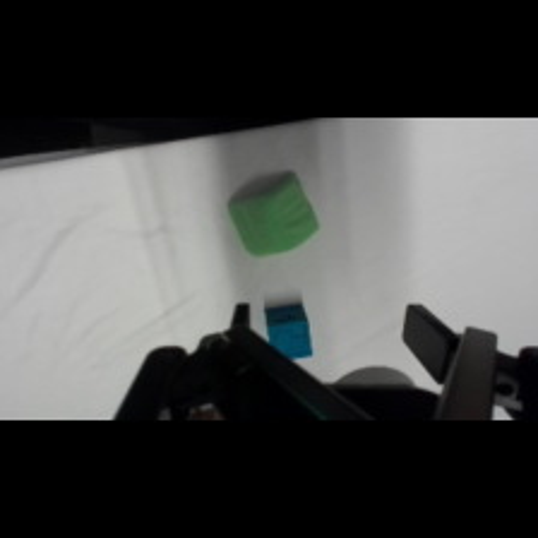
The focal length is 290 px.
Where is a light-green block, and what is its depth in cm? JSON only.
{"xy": [279, 219], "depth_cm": 35.2}
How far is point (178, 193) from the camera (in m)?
0.375
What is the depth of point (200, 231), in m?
0.390
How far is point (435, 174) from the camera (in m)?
0.390
